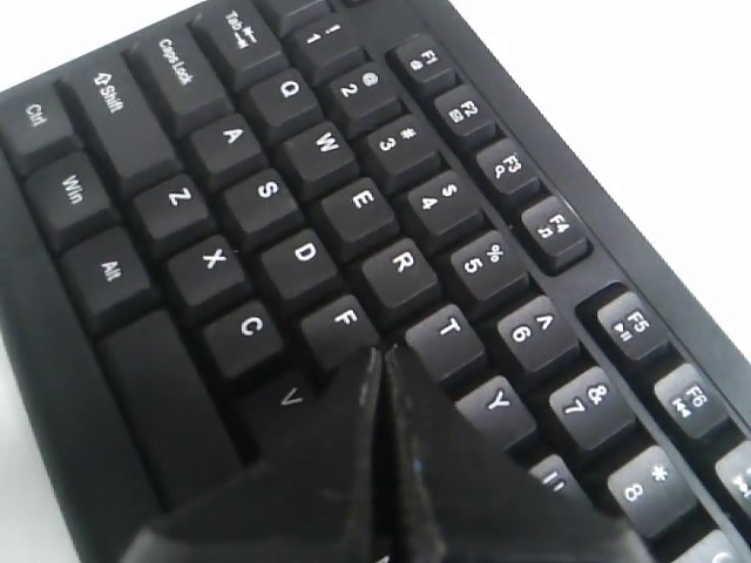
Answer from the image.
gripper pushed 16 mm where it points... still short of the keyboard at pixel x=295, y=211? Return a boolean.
true

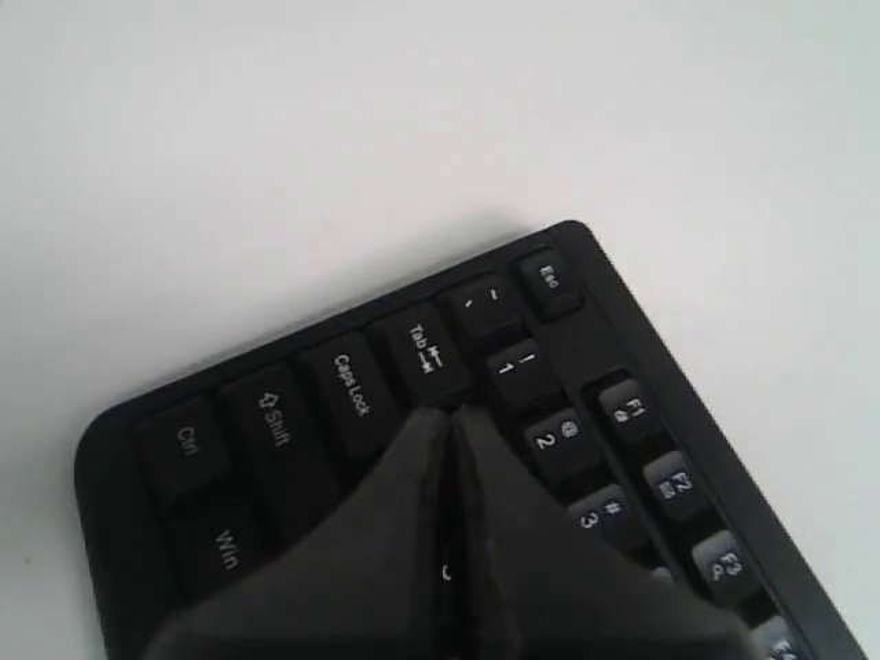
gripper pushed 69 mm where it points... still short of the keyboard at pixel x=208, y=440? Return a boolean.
false

